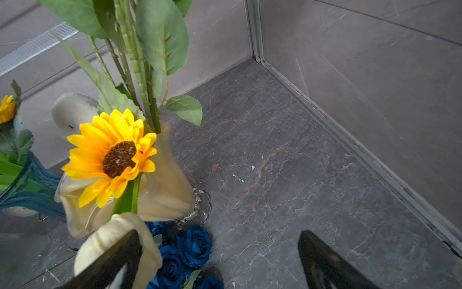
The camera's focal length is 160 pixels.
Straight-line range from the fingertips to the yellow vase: 0.15 m.
